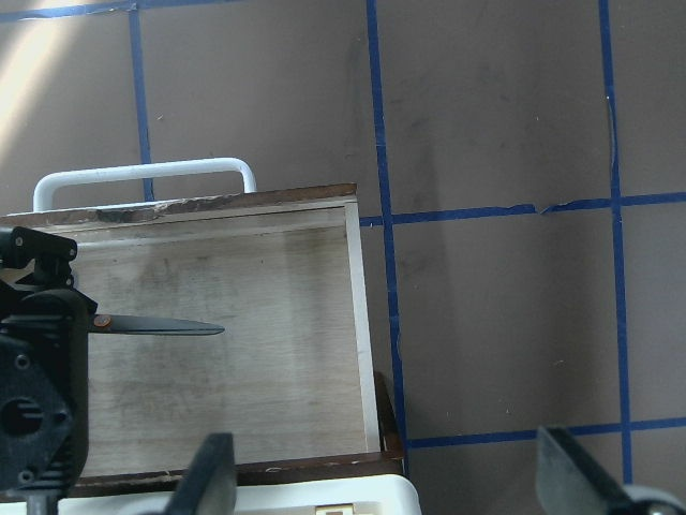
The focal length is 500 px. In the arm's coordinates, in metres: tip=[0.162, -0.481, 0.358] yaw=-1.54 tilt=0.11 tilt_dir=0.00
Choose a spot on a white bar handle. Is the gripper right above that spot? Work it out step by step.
White bar handle: pixel (50, 182)
Where the gripper would land: (363, 341)
Error right in the picture ≈ -0.229 m
Error up in the picture ≈ 0.120 m
Picture right, in the arm's axes = (cos(yaw), sin(yaw)) = (cos(-1.54), sin(-1.54)) = (0.031, -1.000)
Picture up, in the arm's axes = (-sin(yaw), cos(yaw)) = (1.000, 0.031)
Move = error right × picture right + error up × picture up = -0.229 × (0.031, -1.000) + 0.120 × (1.000, 0.031) = (0.113, 0.233) m
New position = tip + move = (0.162, -0.481) + (0.113, 0.233) = (0.275, -0.248) m
Distance to move = √(0.113² + 0.233²) = 0.259 m
Lined up (within 0.02 m)? 0.259 ≥ 0.02, so no
